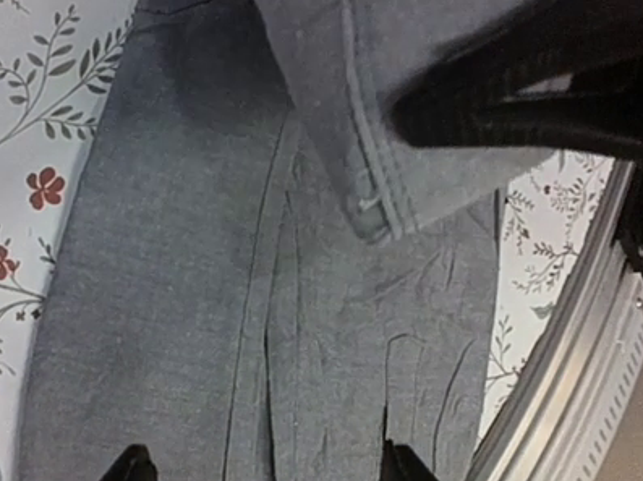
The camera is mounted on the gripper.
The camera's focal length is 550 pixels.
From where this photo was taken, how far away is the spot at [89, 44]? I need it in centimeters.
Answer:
21.5
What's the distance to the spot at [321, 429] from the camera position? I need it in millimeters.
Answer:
253
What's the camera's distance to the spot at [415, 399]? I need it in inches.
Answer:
11.2
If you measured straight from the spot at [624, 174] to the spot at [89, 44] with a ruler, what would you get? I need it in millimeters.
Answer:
445
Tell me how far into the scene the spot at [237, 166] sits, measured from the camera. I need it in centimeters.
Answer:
24.7
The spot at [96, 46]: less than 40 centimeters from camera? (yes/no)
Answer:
yes
